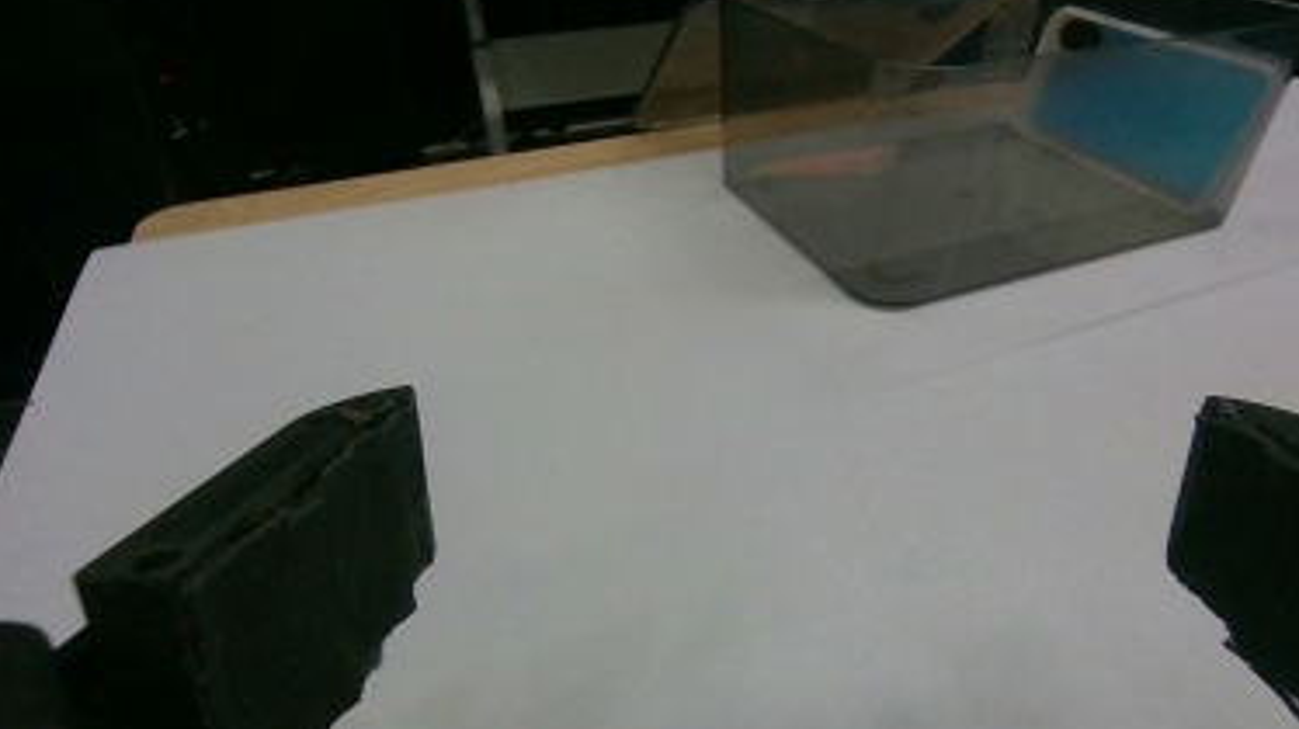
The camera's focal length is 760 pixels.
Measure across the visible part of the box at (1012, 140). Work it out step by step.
Actual span ≈ 25.3 cm
Opposite edges: (727, 140), (1259, 140)
Span in the image = 1259 - 727 = 532 px
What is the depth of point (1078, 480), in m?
0.240
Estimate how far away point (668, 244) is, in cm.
36.7
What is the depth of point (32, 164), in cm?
108.8
